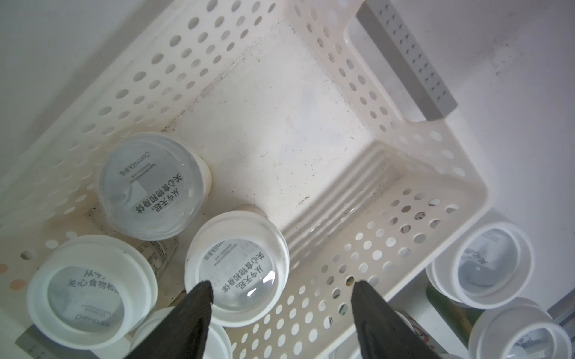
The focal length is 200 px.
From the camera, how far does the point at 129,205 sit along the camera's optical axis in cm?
14.0

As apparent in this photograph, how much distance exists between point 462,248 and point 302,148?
141mm

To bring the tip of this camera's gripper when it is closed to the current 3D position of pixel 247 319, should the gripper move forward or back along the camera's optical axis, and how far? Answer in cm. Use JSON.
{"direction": "forward", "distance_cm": 3.7}

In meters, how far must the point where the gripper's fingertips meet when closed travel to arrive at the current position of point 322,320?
0.085

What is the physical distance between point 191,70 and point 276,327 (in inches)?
8.44

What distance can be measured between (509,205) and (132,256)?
36.4 cm

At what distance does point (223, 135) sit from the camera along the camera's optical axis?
0.634 feet

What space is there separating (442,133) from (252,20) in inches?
6.18

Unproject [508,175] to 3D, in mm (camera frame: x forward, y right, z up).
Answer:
(218, 245, 2)

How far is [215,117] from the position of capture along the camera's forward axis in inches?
7.49

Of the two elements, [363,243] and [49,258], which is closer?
[49,258]

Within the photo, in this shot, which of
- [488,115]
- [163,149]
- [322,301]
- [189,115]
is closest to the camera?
[163,149]

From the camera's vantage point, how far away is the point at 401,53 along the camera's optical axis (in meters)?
0.116

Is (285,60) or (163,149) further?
(285,60)

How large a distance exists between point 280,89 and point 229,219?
123 millimetres

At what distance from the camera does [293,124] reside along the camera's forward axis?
0.196m

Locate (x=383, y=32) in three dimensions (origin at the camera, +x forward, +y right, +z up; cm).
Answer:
(11.7, 5.8, 7.9)

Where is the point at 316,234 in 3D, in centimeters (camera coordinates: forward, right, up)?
(21.2, 3.5, -5.7)

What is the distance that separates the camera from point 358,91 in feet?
0.568

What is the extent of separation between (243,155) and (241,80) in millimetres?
65

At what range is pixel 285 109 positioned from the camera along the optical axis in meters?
0.194

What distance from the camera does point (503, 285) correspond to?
5.93 inches

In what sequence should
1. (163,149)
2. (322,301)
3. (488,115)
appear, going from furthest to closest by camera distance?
1. (488,115)
2. (322,301)
3. (163,149)

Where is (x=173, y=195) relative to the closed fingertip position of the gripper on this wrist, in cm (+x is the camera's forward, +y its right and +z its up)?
(4.6, -7.7, 3.8)

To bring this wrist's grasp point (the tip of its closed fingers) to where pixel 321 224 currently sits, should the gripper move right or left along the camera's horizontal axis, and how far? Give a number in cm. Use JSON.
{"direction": "right", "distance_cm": 3.9}

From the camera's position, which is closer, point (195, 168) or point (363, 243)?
point (195, 168)

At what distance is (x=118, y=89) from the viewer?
119 millimetres
